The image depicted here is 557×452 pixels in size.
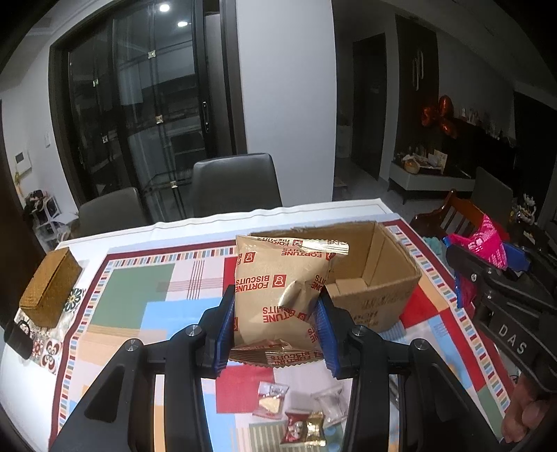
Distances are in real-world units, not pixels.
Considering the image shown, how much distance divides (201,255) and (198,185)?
18.72 inches

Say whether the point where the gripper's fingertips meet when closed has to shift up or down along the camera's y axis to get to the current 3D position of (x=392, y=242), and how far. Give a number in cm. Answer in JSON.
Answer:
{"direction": "up", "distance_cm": 2.5}

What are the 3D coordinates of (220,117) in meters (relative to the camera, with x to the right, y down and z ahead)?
(-0.358, -0.774, 1.206)

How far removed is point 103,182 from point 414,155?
313.9cm

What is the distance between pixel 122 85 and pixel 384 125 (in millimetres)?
2816

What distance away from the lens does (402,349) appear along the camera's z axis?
6.3 cm

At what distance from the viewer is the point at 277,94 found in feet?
3.56

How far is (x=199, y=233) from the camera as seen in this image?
61.4 centimetres

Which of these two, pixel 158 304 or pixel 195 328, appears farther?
pixel 158 304

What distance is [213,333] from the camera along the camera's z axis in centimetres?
7.1

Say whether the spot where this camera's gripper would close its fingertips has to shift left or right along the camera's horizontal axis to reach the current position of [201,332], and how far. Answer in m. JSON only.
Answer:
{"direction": "left", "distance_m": 0.027}

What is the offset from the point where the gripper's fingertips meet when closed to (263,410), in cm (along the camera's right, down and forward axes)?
(-1.9, 22.2, 10.7)

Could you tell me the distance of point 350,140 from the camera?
3.20 m

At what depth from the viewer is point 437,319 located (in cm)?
32.6

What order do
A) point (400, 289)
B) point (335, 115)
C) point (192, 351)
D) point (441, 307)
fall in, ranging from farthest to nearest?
point (335, 115)
point (441, 307)
point (400, 289)
point (192, 351)

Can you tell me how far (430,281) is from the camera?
0.41 m

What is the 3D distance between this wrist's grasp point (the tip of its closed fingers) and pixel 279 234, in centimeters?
22.0

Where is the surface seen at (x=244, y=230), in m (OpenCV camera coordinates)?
(-0.092, -0.016, 0.616)

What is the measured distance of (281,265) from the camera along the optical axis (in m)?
0.10

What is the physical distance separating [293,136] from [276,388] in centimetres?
132.9

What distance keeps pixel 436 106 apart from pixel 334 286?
284.6cm

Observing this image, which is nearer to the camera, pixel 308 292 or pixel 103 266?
pixel 308 292

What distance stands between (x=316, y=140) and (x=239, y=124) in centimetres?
51.0

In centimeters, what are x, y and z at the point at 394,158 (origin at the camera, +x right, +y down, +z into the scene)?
(143.3, -94.5, 217.1)

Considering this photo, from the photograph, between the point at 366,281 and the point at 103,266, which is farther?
the point at 103,266

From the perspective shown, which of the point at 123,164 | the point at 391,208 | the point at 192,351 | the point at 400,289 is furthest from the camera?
the point at 391,208

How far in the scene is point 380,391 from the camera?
0.142ft
